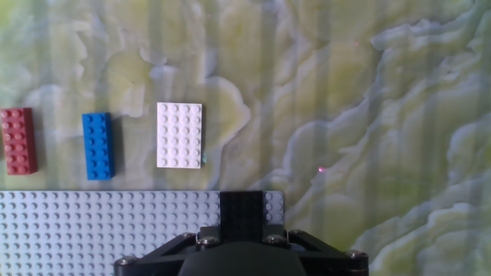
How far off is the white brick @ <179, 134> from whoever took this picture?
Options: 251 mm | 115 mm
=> 251 mm
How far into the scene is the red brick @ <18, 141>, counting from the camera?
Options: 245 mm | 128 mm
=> 245 mm
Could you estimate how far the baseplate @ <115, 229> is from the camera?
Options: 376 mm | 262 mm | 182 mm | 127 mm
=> 262 mm
